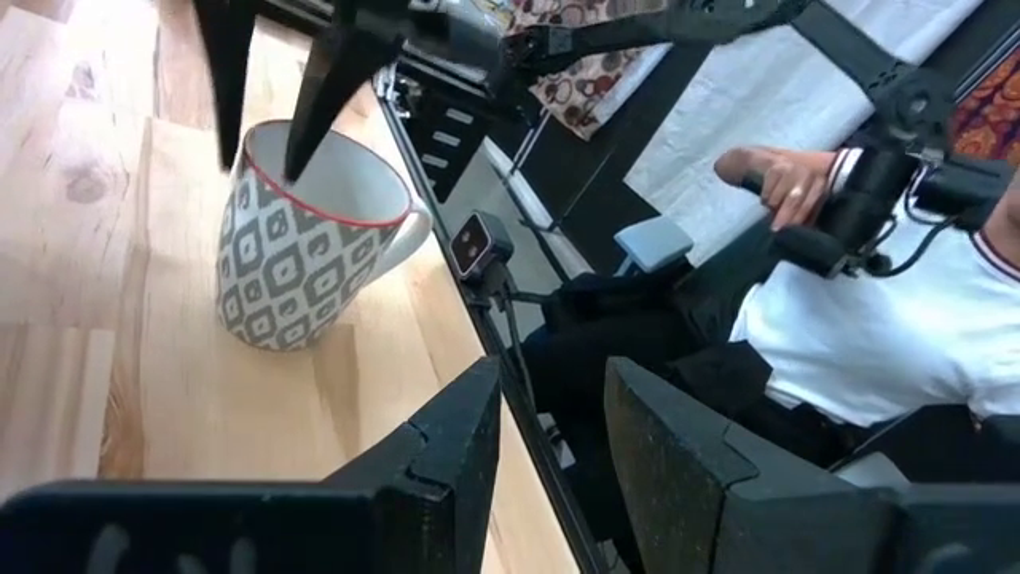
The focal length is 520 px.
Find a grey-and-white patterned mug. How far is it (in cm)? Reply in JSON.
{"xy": [321, 231], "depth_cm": 23.4}
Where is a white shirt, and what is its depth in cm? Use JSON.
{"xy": [845, 342], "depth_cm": 63.9}
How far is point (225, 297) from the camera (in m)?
0.272
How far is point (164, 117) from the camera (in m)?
0.389
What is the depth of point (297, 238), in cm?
23.6
